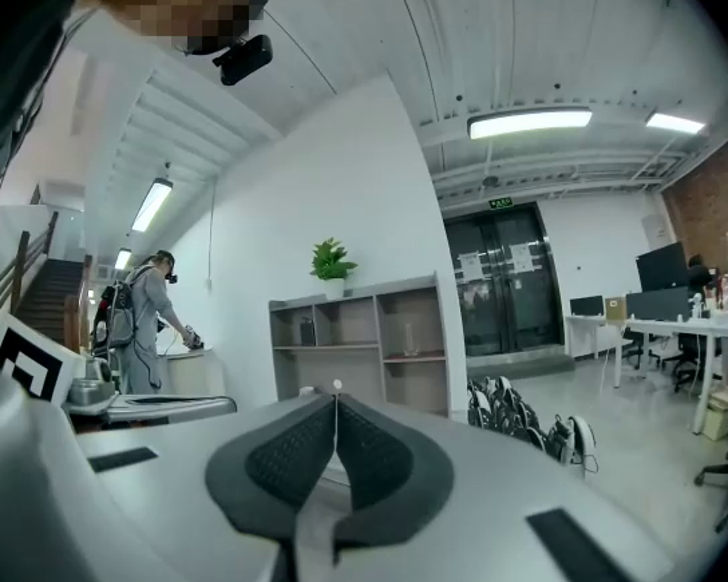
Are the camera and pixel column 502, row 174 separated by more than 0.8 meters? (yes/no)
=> Yes
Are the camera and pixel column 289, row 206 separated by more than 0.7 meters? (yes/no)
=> Yes
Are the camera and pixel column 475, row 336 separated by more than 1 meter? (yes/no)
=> Yes
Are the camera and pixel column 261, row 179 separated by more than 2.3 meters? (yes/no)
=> No
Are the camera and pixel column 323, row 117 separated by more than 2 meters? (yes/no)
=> No
